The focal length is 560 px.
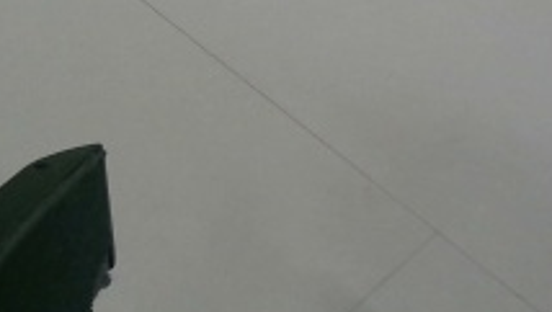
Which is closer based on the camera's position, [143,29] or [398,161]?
[398,161]

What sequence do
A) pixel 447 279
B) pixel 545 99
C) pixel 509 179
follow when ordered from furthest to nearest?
pixel 545 99 > pixel 509 179 > pixel 447 279

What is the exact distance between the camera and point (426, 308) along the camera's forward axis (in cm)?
15.8

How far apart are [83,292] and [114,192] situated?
0.112 meters

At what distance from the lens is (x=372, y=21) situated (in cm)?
23.9

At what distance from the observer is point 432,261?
166mm

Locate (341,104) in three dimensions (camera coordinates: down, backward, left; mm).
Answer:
(-20, -210, -25)

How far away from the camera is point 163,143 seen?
0.205 metres

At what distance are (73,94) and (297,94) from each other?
0.089 meters

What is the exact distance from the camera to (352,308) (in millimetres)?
160

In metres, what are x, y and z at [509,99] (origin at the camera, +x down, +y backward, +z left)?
(-0.021, -0.204, -0.087)

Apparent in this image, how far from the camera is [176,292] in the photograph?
0.550 feet

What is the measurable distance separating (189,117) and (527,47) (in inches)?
5.41

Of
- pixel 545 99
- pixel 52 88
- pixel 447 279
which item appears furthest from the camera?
pixel 52 88

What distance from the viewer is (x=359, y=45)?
23.0 cm

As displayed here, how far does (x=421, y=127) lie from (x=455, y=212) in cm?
3.7

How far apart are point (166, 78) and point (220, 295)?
98mm

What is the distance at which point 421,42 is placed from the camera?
228mm

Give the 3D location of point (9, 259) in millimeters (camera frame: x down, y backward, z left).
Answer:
(12, -66, 30)

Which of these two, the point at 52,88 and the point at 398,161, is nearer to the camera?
the point at 398,161

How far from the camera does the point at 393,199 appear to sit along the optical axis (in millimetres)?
181

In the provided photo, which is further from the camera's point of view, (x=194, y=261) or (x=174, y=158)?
(x=174, y=158)
